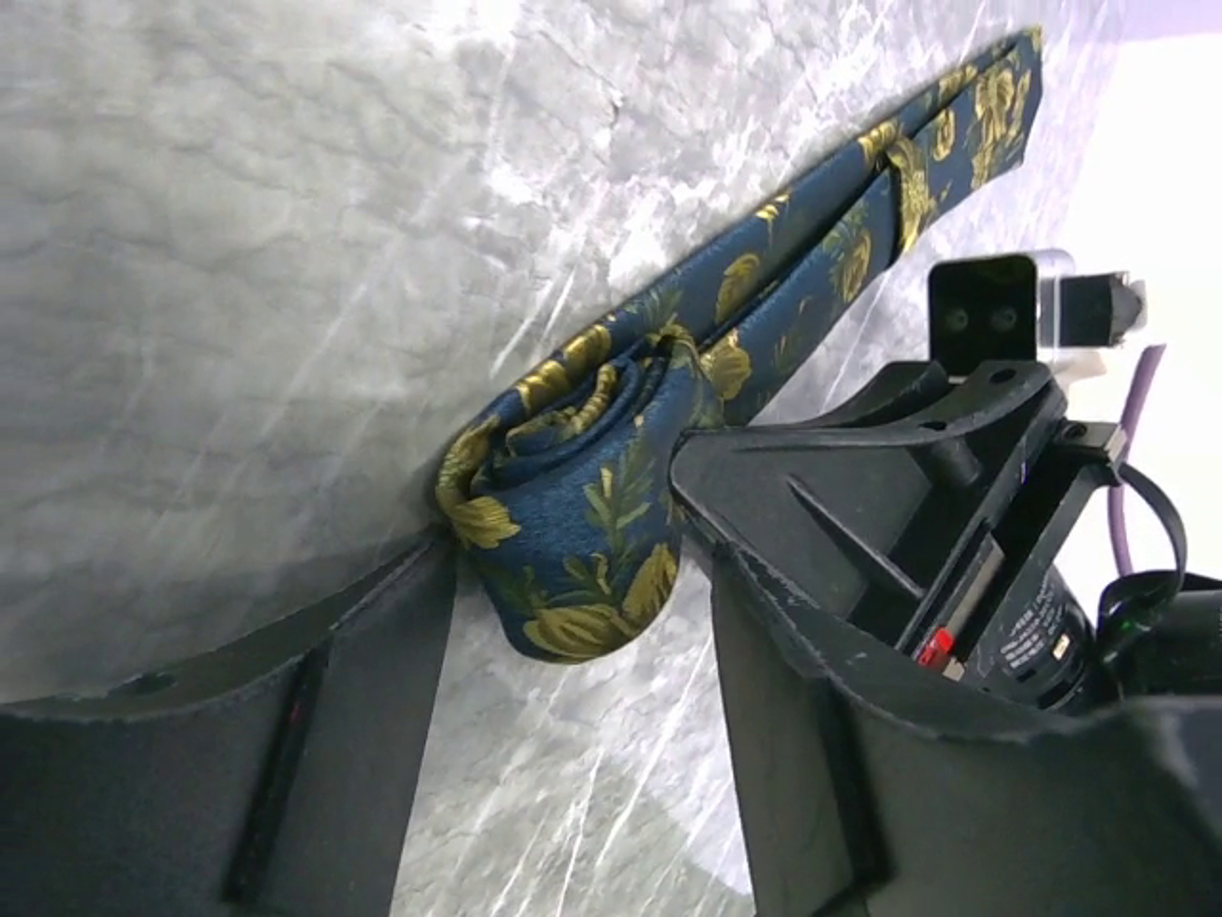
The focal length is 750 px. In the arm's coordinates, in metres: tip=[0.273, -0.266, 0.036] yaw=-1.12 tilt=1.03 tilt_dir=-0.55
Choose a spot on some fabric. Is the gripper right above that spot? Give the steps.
Fabric: at (554, 495)
Going straight down, the gripper lands at: (578, 552)
Gap right in the image ≈ -0.010 m
Gap up in the image ≈ 0.017 m
Image right, in the arm's axes = (cos(yaw), sin(yaw)) = (cos(-1.12), sin(-1.12)) = (0.436, -0.900)
Image up, in the arm's axes = (-sin(yaw), cos(yaw)) = (0.900, 0.436)
Move = gap right · image right + gap up · image up = -0.010 · (0.436, -0.900) + 0.017 · (0.900, 0.436) = (0.011, 0.016) m
New position = tip + move = (0.273, -0.266) + (0.011, 0.016) = (0.284, -0.250) m
Length of the move = √(0.011² + 0.016²) = 0.019 m
Lined up (within 0.02 m)? 0.019 < 0.02, so yes
